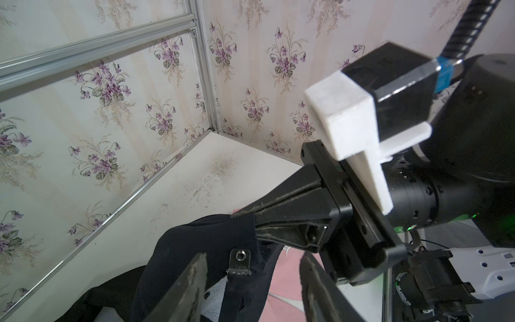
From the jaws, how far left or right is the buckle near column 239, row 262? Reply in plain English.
For the buckle near column 239, row 262: 0.010m to the left.
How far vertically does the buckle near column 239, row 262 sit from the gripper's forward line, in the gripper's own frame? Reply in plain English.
That's 0.030m down, gripper frame.
